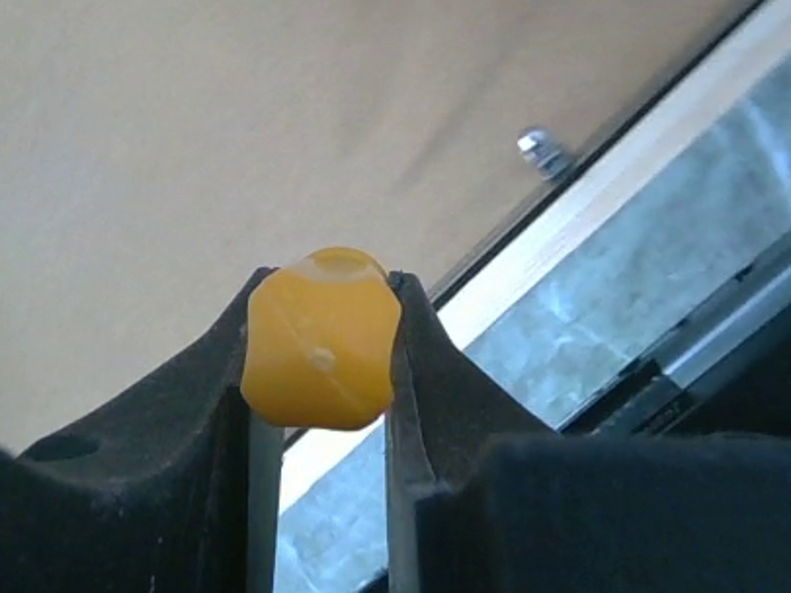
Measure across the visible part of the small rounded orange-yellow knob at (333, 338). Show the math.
Real span ≈ 1.7 cm
Edges: (249, 331), (391, 344)
Span in the image = √((391 − 249)² + (344 − 331)²) = 143 px
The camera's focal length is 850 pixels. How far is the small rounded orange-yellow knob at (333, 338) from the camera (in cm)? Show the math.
Depth = focal length × real span / span in the image = 850 × 1.7 / 143 = 10.1 cm
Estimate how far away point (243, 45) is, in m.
0.234
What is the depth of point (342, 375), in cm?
9.5
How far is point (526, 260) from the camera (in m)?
0.245
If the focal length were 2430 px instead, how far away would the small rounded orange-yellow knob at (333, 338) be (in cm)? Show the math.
Depth = focal length × real span / span in the image = 2430 × 1.7 / 143 = 28.9 cm
